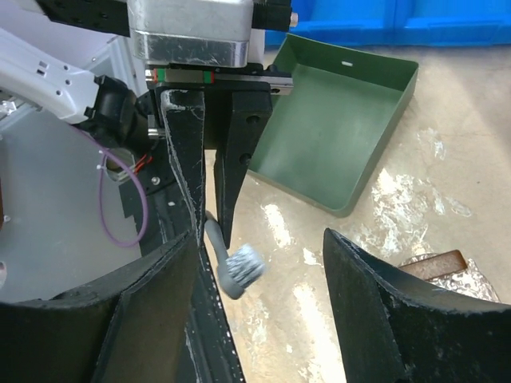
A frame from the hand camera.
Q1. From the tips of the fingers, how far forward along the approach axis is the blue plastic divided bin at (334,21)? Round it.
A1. Approx. 15in.

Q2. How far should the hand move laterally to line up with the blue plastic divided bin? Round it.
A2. Right by 4in.

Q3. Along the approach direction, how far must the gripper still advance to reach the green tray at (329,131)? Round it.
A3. Approx. 11in.

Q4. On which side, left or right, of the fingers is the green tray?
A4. Right.

